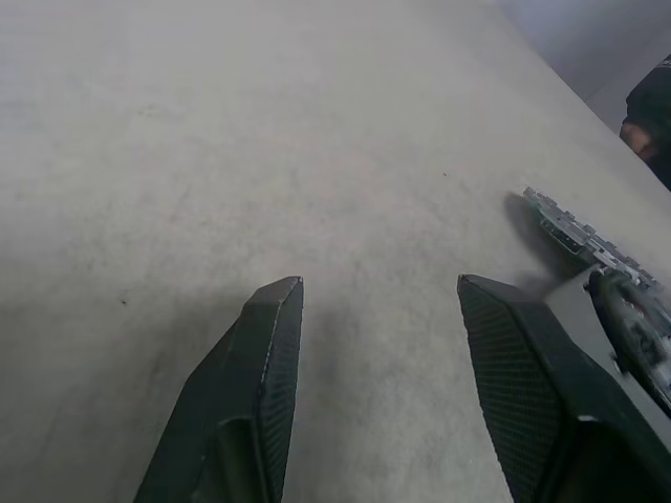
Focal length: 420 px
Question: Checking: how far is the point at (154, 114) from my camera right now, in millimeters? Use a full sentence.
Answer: The point at (154, 114) is at a depth of 152 mm.

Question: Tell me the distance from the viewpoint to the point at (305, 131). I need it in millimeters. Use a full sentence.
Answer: From the viewpoint of this photo, the point at (305, 131) is 193 mm away.

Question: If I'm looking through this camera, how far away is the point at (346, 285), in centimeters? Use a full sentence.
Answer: The point at (346, 285) is at a depth of 14.8 cm.

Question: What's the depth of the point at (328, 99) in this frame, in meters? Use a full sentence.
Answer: The distance from the camera to the point at (328, 99) is 0.223 m.

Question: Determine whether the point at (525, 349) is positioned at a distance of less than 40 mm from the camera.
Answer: no

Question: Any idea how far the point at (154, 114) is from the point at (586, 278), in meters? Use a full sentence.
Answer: The point at (586, 278) lies at a distance from the point at (154, 114) of about 0.192 m.

